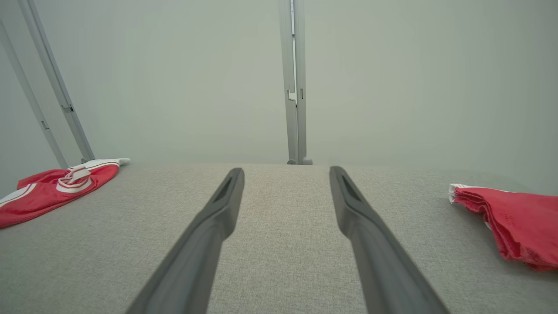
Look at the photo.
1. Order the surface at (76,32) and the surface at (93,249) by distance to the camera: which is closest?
The surface at (93,249)
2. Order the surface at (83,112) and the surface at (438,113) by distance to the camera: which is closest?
The surface at (438,113)
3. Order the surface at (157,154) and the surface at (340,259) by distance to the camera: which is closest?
The surface at (340,259)
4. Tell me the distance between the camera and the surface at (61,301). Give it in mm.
Approximately 237 mm
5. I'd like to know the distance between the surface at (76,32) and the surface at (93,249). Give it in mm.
Approximately 969 mm
